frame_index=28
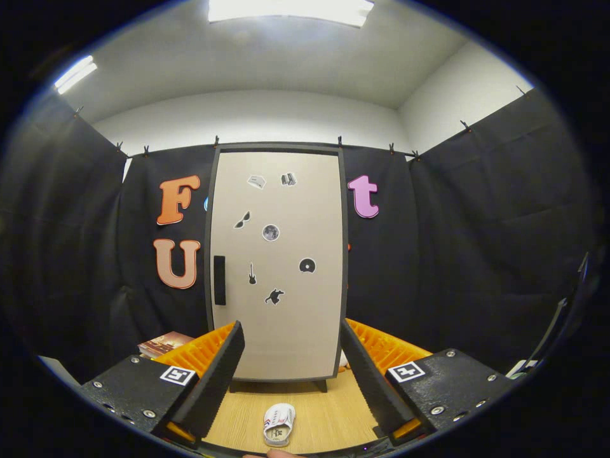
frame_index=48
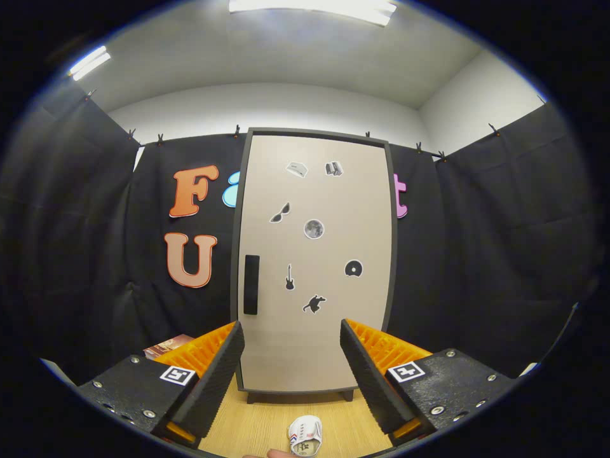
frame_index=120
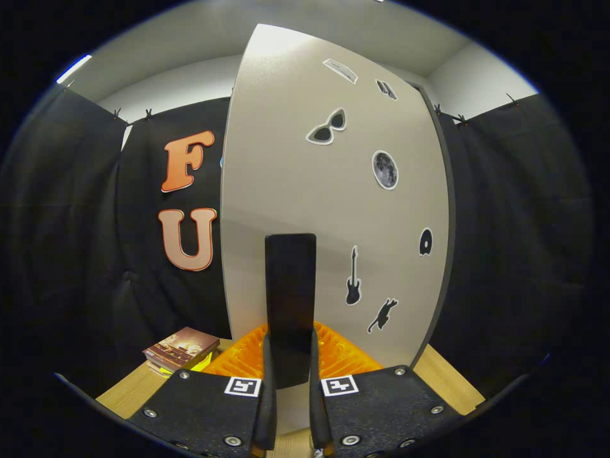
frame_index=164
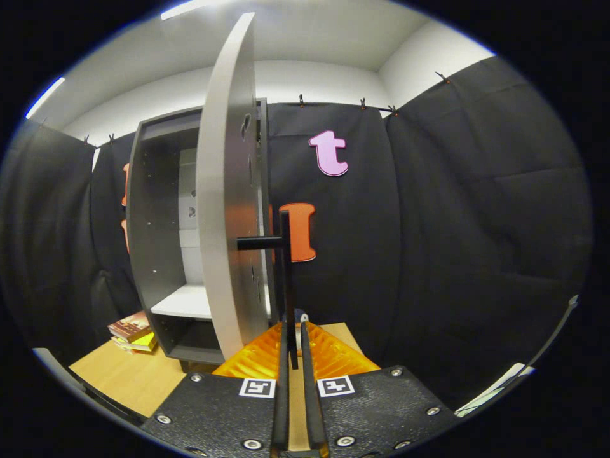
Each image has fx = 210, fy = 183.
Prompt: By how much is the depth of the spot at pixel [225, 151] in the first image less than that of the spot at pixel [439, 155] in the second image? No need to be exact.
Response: 24 inches

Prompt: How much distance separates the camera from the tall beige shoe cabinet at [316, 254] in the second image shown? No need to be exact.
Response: 18 inches

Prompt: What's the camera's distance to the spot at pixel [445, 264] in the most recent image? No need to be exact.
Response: 32 inches

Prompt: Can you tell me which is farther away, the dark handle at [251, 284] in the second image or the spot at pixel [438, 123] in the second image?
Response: the spot at pixel [438, 123] in the second image

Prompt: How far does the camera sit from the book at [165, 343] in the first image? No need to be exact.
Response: 24 inches

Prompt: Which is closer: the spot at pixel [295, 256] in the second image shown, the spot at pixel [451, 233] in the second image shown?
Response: the spot at pixel [295, 256] in the second image shown

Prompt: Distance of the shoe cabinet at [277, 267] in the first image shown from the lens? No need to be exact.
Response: 21 inches

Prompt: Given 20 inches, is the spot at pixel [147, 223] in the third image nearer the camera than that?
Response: no

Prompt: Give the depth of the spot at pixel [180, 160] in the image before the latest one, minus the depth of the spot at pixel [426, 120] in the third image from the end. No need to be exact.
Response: -37 inches

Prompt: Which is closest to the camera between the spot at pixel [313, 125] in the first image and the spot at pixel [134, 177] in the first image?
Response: the spot at pixel [134, 177] in the first image

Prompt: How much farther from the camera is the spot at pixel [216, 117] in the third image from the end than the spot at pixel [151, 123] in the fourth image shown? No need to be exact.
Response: 39 inches

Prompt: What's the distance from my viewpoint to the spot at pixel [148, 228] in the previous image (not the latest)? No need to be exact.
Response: 32 inches

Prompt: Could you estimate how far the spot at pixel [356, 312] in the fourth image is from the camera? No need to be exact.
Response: 41 inches

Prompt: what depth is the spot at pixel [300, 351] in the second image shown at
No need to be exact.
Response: 17 inches

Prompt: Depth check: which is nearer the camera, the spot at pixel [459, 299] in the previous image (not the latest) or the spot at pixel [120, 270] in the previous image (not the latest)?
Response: the spot at pixel [120, 270] in the previous image (not the latest)

